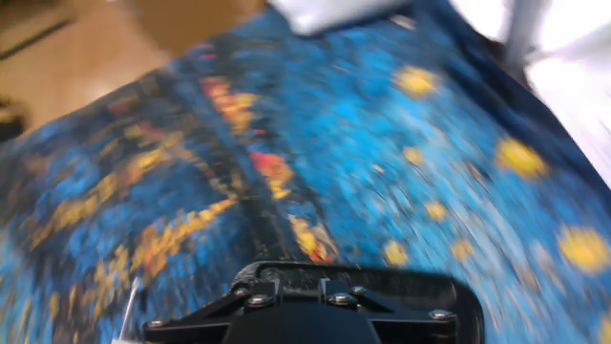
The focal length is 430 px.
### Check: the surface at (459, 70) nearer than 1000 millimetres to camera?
Yes.

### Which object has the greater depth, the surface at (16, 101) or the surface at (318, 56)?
The surface at (16, 101).

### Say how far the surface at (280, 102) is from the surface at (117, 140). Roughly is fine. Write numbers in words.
Two hundred seventy-five millimetres.

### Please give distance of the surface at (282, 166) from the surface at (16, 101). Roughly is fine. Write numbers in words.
Two thousand fifty-four millimetres.

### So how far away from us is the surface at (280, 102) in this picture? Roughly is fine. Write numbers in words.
Six hundred forty-two millimetres.

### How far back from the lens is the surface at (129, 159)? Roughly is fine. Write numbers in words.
Six hundred seventy-six millimetres.

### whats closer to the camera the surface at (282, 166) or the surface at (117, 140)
The surface at (282, 166).

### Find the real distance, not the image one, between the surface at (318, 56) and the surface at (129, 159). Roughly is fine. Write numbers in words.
Three hundred thirty-three millimetres.

